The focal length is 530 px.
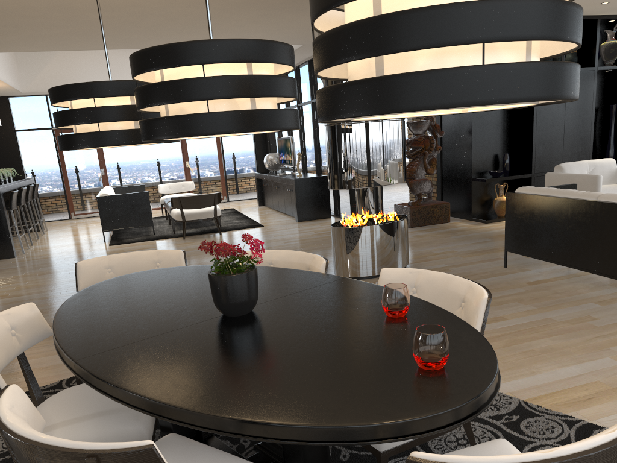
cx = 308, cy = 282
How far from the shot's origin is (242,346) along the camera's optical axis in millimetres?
1676

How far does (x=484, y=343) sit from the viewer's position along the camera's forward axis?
1.55 meters

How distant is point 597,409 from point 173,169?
13481 millimetres

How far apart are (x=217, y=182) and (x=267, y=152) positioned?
1.46m

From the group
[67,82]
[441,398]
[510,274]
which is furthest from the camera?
[67,82]

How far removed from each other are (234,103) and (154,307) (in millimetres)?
935

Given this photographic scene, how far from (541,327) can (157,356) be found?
2907 millimetres

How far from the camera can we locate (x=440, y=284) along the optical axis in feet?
7.18

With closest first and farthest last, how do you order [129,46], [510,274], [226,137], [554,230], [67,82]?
[554,230], [510,274], [129,46], [67,82], [226,137]

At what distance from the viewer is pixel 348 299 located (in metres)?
2.07

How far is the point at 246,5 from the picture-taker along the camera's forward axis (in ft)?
17.8

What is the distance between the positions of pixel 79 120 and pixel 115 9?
3700 mm

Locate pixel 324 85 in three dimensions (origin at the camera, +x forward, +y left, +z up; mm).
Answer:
(4875, -146, 1801)

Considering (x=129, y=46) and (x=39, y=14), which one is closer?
(x=39, y=14)

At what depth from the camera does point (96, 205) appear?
12351 mm

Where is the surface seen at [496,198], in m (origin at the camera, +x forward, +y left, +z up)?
(7.82, -2.77, 1.24)

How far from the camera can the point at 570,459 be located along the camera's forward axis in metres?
0.95

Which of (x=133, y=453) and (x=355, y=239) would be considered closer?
(x=133, y=453)

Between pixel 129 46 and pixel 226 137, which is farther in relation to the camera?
pixel 226 137

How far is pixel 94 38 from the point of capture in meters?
6.41

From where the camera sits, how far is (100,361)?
65.0 inches

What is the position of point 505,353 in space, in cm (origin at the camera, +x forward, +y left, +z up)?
(331, -123, -44)

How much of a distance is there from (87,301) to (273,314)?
0.92 metres
